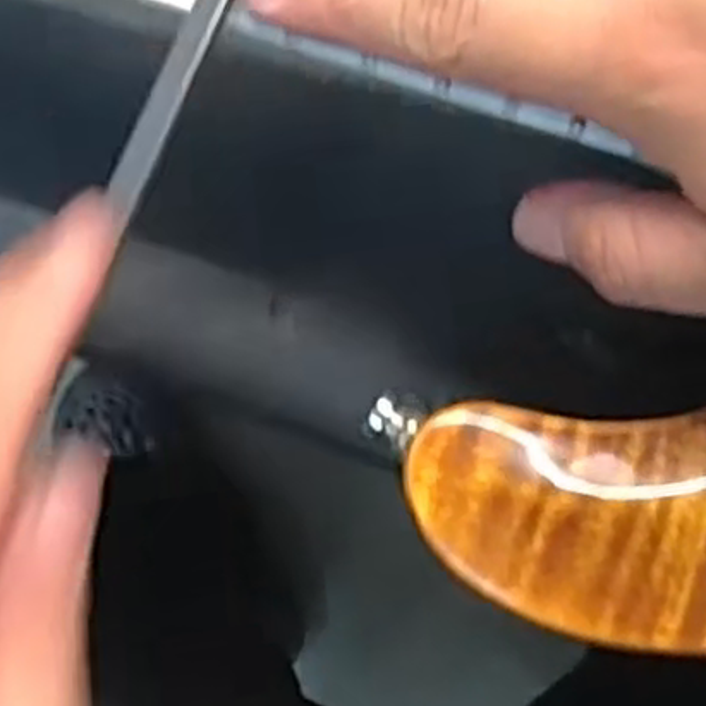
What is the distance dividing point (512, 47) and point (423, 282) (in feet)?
0.33

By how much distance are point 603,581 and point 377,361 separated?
9.6cm

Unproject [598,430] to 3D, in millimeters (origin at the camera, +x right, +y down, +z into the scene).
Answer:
(53, 16, 252)

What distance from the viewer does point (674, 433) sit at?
0.25 m

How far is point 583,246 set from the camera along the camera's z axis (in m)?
0.24

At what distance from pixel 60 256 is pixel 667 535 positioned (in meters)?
0.13

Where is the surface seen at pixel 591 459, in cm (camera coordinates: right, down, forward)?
(5.1, 2.2, 25.0)

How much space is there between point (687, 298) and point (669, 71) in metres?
0.05

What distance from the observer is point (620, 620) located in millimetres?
245

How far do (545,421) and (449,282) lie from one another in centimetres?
6.6

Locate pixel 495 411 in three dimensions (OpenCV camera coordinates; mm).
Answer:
(31, 12, 255)

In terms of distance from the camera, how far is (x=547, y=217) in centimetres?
24.7

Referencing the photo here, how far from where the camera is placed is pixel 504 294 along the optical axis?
307mm

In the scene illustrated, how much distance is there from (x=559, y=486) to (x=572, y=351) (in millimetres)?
67

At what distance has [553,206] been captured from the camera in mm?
245

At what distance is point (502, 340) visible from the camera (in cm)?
31.0

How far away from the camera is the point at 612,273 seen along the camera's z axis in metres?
0.23

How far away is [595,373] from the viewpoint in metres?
0.31

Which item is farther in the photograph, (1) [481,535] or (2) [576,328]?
(2) [576,328]
